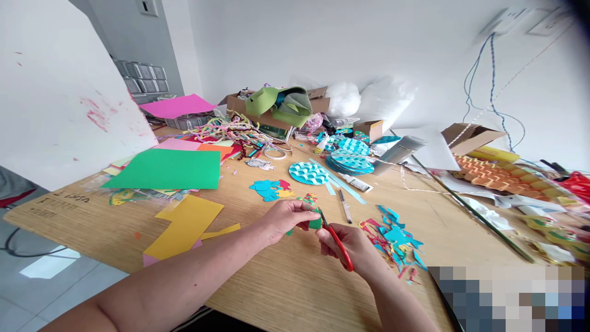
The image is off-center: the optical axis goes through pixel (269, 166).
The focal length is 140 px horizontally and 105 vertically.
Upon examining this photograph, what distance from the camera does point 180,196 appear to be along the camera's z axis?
344 mm

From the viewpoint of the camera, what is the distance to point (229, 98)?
1.986ft

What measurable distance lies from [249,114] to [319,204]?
17.08 inches

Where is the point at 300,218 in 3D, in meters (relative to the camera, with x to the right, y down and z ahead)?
(0.051, 0.113, 0.235)

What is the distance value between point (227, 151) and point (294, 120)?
272mm

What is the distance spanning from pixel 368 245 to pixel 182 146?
1.947 feet

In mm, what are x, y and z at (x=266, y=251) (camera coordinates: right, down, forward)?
(-6, 220, 276)

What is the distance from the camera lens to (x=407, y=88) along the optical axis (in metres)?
0.727

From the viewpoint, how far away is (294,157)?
583 mm

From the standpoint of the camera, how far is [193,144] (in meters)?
0.527

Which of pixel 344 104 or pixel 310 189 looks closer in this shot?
pixel 310 189

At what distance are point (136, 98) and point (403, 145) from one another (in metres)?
1.064

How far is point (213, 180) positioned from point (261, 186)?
13.5cm

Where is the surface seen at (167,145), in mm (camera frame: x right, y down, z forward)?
(-351, -91, 499)

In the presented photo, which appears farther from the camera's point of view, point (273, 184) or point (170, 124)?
point (170, 124)

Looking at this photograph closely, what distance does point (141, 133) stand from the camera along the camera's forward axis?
424 millimetres

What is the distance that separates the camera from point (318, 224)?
0.252 meters

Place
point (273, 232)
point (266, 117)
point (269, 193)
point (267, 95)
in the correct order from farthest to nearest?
point (266, 117)
point (267, 95)
point (269, 193)
point (273, 232)

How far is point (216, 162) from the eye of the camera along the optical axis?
17.80 inches

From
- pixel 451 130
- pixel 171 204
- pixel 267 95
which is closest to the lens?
pixel 171 204

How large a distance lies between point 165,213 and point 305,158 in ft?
1.633

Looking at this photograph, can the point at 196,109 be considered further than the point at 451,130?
No

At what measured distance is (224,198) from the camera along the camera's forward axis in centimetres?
36.4
